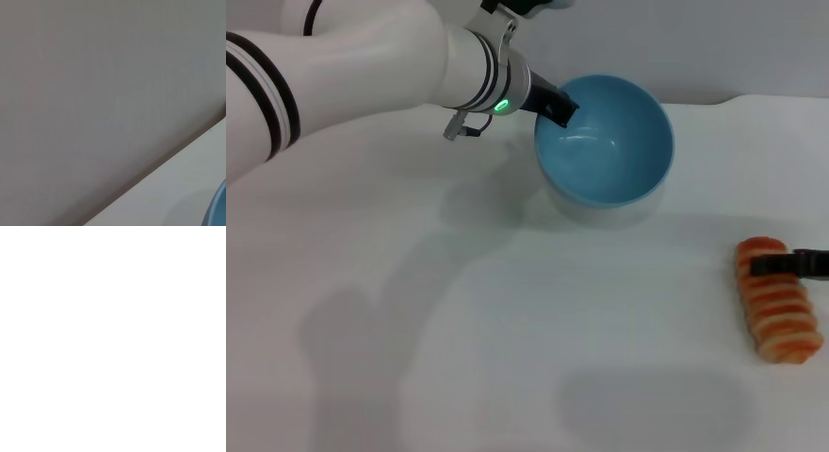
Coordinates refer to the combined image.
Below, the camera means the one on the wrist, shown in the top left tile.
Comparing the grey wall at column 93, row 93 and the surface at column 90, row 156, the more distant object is the surface at column 90, row 156.
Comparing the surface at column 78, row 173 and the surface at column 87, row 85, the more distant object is the surface at column 78, row 173.
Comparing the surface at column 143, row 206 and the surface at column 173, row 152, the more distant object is the surface at column 173, row 152.
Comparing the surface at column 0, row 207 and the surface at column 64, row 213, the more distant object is the surface at column 64, row 213.
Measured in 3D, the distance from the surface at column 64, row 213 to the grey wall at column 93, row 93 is 158 millimetres.
